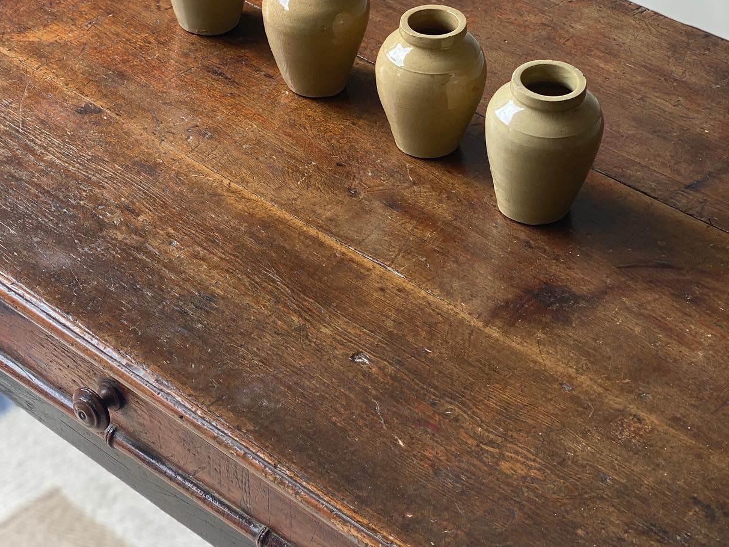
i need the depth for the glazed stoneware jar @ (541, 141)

Maybe 108.1 centimeters.

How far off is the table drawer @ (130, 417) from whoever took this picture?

About 111.2 centimeters from the camera.

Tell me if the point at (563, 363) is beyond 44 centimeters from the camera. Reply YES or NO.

YES

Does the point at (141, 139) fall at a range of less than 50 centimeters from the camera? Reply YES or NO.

NO

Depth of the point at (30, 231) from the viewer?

Depth: 111.7 centimeters.

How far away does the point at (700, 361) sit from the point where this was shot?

I'd estimate 103.5 centimeters.

